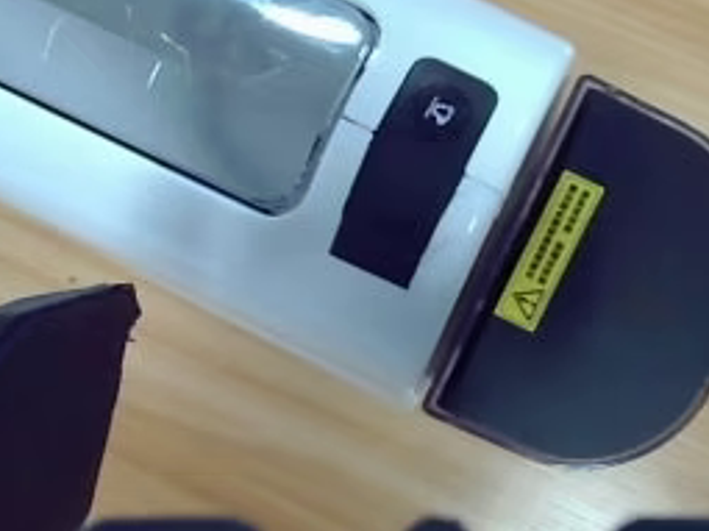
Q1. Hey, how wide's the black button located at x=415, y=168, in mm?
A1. about 20 millimeters

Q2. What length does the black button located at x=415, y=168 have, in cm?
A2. about 4.7 centimeters

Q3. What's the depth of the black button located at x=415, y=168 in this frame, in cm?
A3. about 17.8 centimeters

